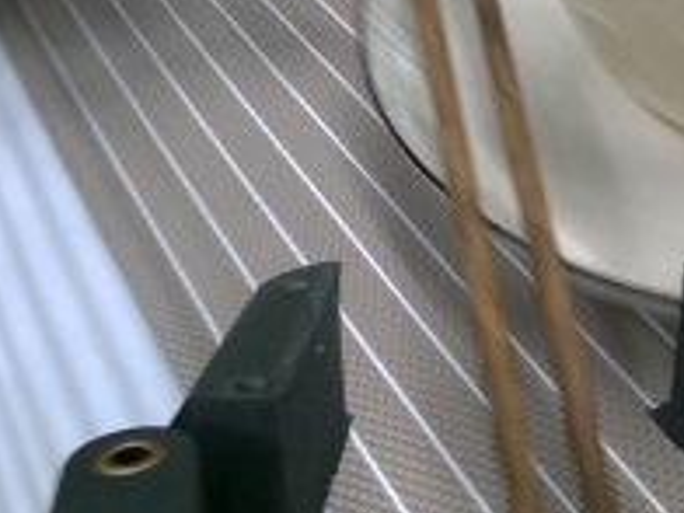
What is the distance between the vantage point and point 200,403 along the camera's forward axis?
0.073 metres

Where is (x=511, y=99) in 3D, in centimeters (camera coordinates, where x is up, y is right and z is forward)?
(3.8, 4.1, 17.9)

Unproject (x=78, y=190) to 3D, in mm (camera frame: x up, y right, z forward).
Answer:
(18, -70, 216)

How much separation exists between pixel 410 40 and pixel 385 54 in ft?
0.040

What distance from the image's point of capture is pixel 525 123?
175 mm

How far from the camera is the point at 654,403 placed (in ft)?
0.466

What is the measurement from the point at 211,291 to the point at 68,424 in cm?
4.2

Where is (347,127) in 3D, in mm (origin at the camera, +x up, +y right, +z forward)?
(34, 2, 205)

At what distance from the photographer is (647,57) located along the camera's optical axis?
0.446 ft

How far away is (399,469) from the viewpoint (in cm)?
14.8

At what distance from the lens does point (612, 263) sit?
0.150m

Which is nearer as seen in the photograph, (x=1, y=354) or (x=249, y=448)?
(x=249, y=448)

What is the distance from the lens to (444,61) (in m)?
0.178

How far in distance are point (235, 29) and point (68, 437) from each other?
5.17 inches

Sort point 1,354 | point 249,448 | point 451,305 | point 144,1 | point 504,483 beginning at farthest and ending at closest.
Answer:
point 144,1, point 1,354, point 451,305, point 504,483, point 249,448

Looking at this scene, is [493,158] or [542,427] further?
[493,158]

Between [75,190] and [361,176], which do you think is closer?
[361,176]

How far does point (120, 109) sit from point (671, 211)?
0.514 ft

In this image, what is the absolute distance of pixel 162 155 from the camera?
0.216m

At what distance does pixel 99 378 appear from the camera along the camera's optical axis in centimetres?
17.9

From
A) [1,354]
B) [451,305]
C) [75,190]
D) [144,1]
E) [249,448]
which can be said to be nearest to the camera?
[249,448]

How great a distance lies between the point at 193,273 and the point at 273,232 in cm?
2.1

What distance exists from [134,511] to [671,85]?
0.399ft
